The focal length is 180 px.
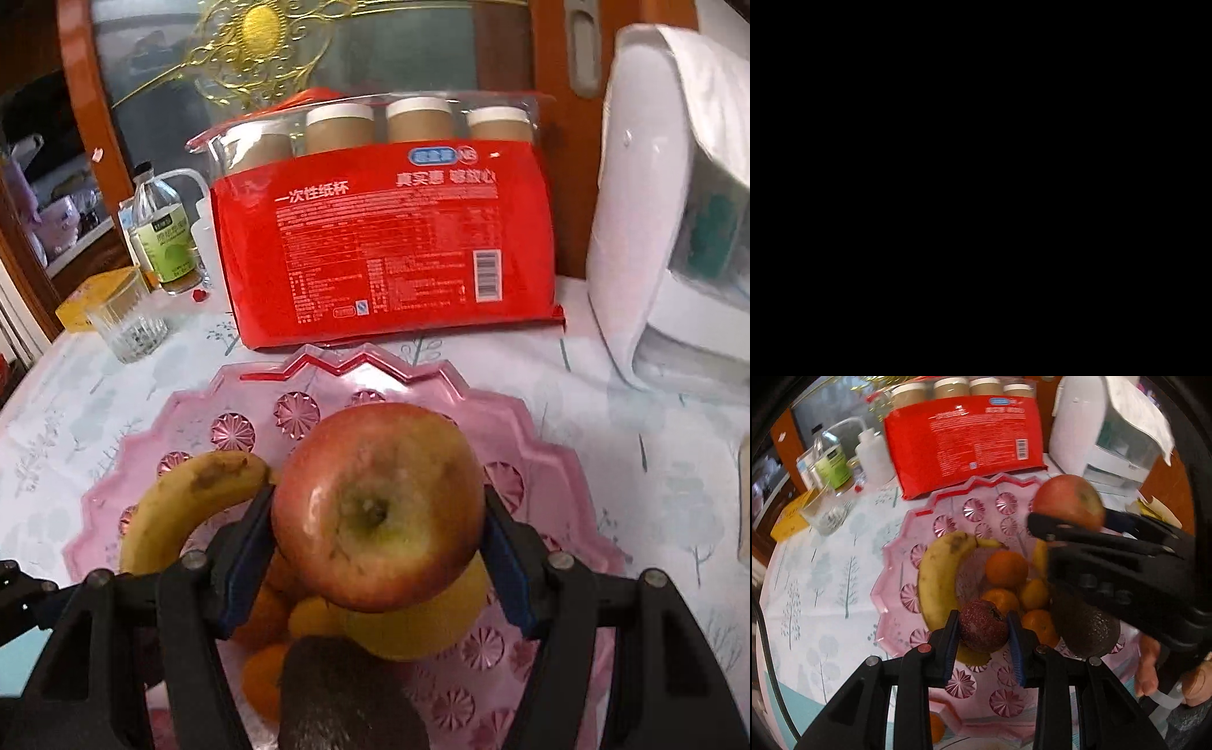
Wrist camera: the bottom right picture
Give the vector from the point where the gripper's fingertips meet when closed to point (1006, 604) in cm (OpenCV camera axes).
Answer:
(2.4, -0.3, 2.9)

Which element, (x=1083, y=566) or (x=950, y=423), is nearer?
(x=1083, y=566)

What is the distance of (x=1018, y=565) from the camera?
172 millimetres

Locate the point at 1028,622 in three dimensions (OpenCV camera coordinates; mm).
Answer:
(44, 47, 153)

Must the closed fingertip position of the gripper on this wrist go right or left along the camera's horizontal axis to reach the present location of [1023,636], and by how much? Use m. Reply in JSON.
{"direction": "right", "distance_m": 0.024}

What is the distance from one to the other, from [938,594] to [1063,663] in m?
0.100

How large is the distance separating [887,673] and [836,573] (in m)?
0.236

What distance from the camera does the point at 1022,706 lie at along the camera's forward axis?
0.353 ft

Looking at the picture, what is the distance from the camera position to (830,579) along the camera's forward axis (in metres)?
0.201

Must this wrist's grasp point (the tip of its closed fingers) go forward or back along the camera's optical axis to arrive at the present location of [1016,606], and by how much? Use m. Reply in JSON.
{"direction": "forward", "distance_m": 0.033}

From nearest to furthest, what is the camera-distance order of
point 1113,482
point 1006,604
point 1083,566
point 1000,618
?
point 1083,566 < point 1000,618 < point 1006,604 < point 1113,482

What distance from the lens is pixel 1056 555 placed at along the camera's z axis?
0.069 meters

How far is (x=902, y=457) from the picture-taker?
0.204m

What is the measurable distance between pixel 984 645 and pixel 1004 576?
8.3cm

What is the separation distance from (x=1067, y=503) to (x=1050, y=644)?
122 millimetres

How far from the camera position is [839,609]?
0.183 metres

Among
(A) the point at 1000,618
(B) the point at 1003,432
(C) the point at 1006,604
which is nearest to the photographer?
(A) the point at 1000,618

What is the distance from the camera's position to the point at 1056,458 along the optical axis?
323mm

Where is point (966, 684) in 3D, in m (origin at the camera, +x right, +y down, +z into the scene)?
(-0.011, 0.091, 0.121)

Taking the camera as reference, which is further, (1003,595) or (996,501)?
(996,501)

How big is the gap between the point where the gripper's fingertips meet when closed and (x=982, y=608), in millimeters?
26

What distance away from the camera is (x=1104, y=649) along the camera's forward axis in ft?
0.371

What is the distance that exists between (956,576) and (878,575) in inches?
5.03

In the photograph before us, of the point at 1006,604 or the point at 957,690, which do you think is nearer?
the point at 957,690

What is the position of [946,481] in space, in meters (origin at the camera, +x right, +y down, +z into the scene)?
(-0.054, -0.141, 0.251)

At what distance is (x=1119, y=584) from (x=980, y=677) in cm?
12.9

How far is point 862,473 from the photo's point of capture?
287mm
